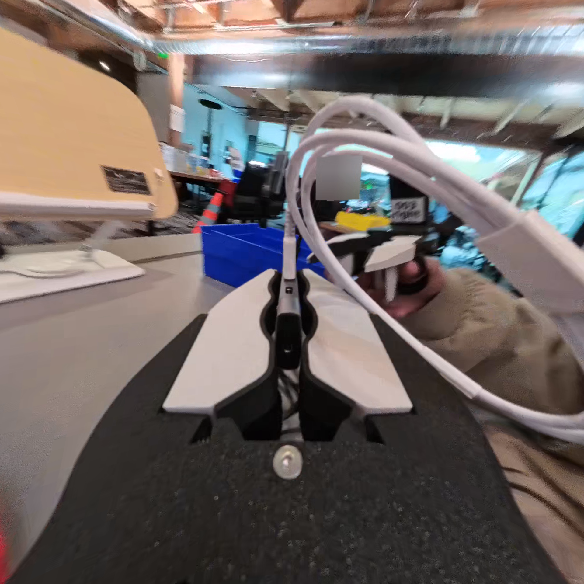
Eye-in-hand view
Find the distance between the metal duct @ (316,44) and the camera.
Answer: 3319 millimeters.
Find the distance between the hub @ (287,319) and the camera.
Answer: 92 millimeters.
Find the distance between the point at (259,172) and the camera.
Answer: 2998 millimeters.
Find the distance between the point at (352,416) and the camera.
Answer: 63 millimeters.
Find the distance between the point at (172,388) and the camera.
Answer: 67 millimeters.
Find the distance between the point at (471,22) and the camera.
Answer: 2587 millimeters.
